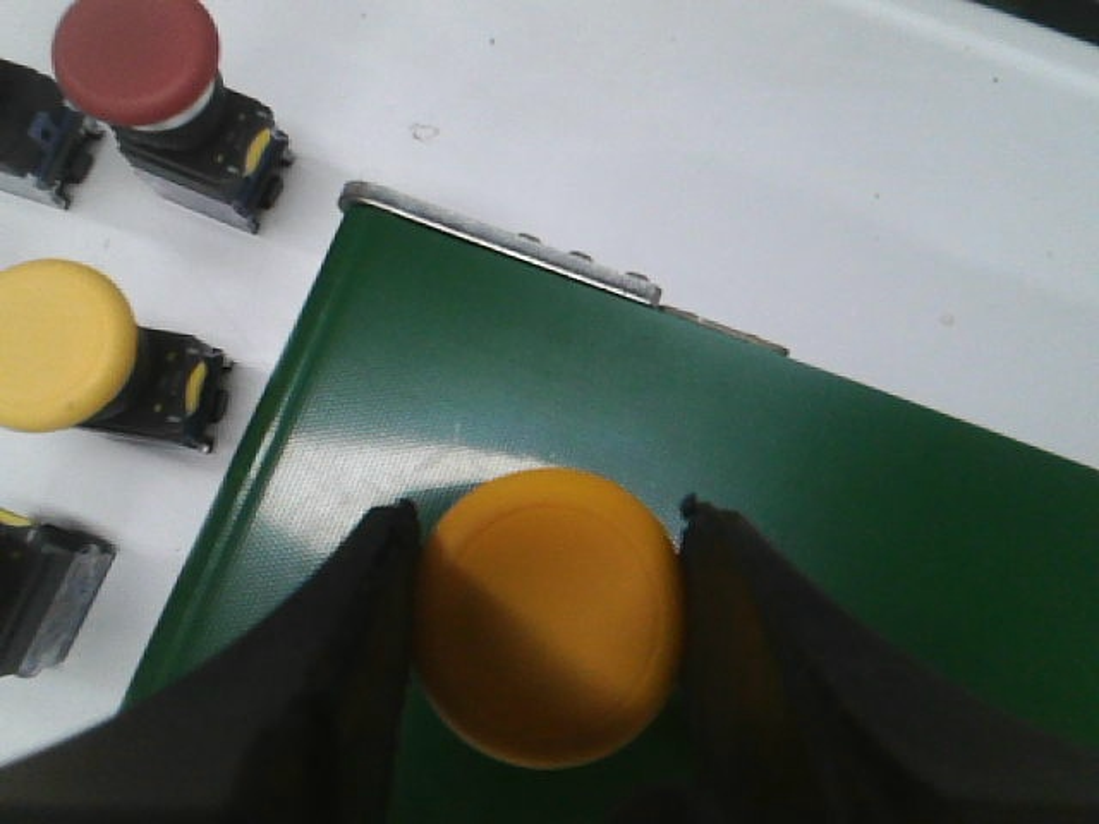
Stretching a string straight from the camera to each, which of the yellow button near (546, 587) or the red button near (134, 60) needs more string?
the red button
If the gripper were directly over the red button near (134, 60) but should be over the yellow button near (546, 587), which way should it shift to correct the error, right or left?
right
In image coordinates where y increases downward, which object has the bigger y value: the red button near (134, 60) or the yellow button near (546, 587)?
the yellow button
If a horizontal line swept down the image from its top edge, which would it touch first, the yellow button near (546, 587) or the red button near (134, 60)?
the red button
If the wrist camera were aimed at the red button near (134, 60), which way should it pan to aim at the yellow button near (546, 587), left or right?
right
